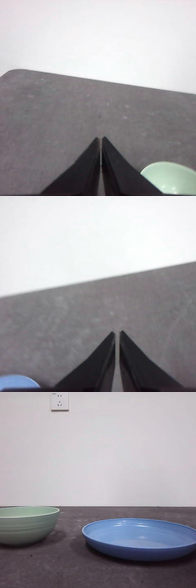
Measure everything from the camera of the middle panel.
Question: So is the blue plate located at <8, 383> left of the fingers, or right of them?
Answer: left

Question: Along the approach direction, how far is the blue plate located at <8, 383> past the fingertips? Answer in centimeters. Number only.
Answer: 14.9

